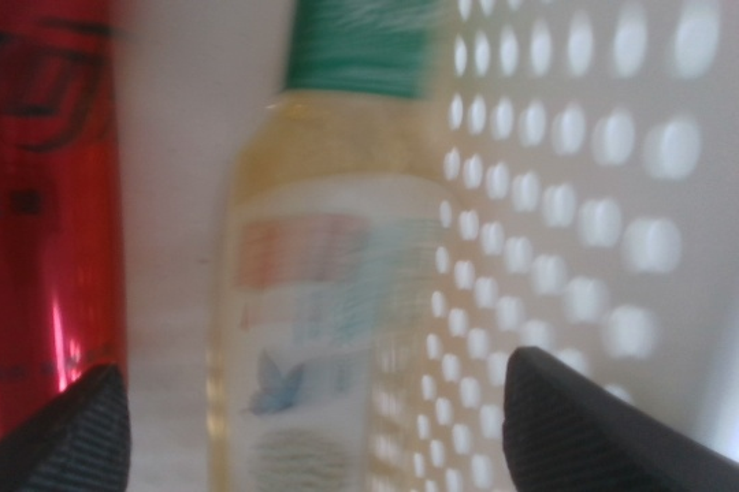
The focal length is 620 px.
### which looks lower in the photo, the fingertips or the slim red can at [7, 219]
the fingertips

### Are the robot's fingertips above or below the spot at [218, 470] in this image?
above

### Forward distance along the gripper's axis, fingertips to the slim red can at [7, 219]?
7.1 cm

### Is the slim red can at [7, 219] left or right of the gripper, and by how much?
8.9 cm left

